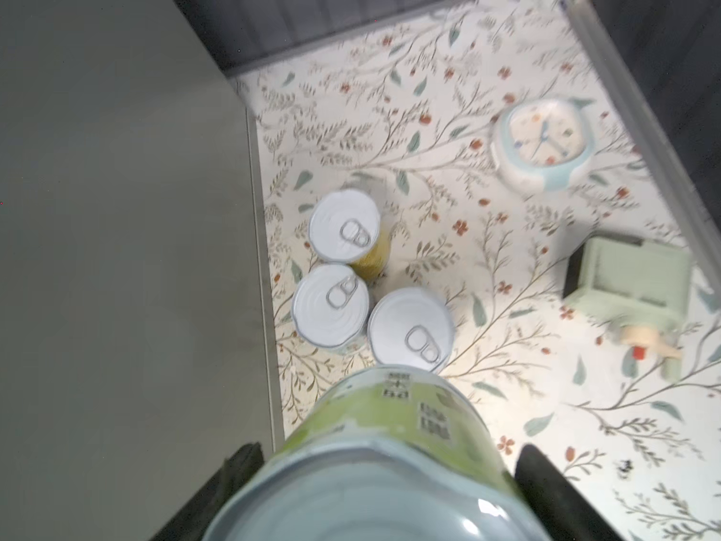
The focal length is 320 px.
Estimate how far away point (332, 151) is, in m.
0.424
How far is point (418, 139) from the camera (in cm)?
40.8
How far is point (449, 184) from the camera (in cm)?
38.2
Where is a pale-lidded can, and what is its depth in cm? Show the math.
Pixel: (349, 237)
Edges: (337, 262), (369, 196)
Size in pixels = sqrt((369 - 337)^2 + (262 - 196)^2) = 73 px
Actual size: about 7.0 cm
Distance from the camera = focal length * actual size / size in pixels = 320 * 7.0 / 73 = 30.7 cm
